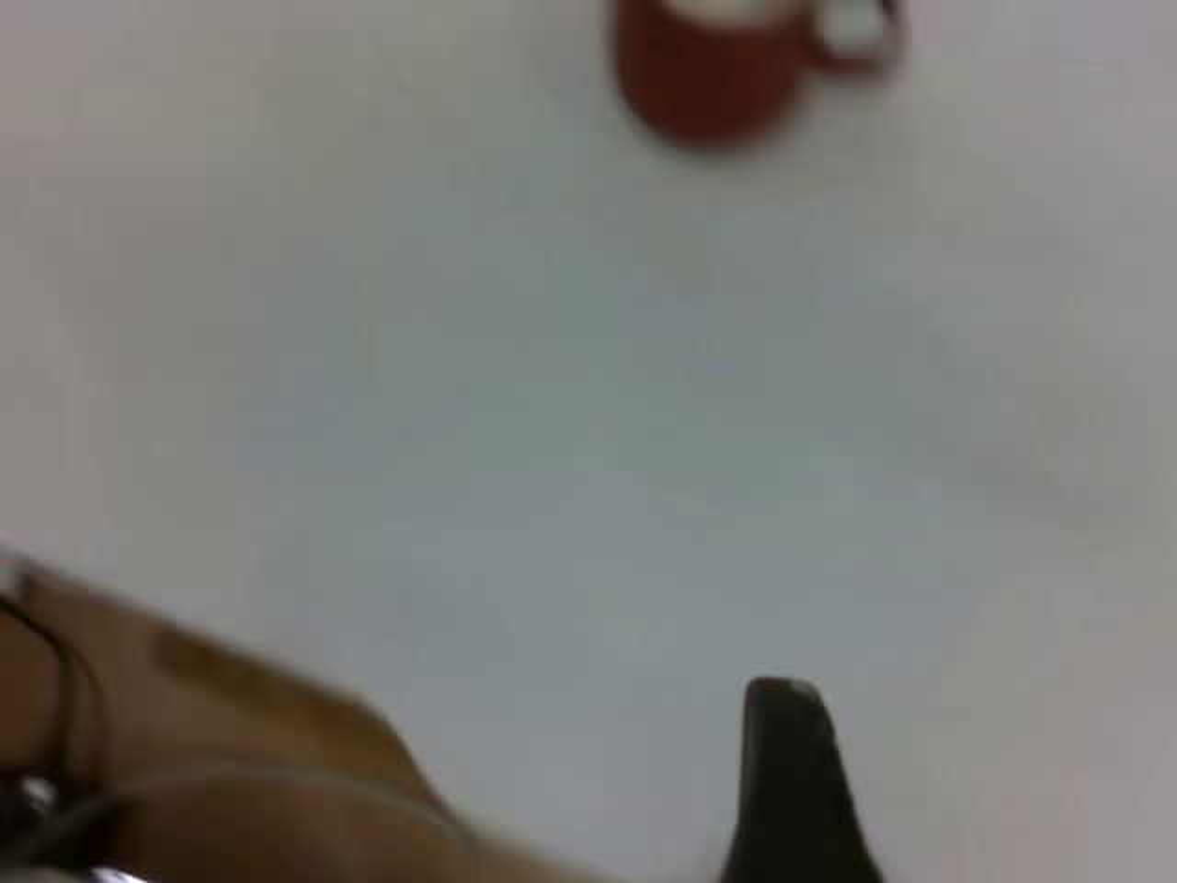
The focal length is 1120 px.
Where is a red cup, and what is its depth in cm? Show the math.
Location: (705, 83)
Endpoints: (617, 73), (881, 73)
Apparent span = 881 - 617 = 264 px
Actual span ≈ 11.5 cm
Distance = focal length * actual span / apparent span = 1120 * 11.5 / 264 = 48.8 cm
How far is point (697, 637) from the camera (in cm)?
43.7
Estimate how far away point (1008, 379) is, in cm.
45.5
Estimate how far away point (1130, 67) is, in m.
0.49
